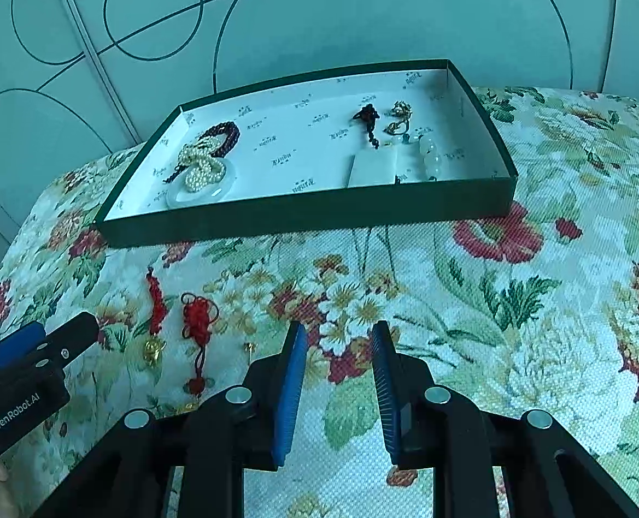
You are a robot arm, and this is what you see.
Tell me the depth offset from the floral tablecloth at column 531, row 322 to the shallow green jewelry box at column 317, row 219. About 6.5 centimeters.
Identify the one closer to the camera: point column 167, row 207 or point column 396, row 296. Point column 396, row 296.
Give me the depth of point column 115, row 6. About 28.3 centimeters.
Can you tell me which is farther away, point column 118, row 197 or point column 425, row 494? Point column 118, row 197.
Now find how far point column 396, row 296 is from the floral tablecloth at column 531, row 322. About 7.9 centimeters.
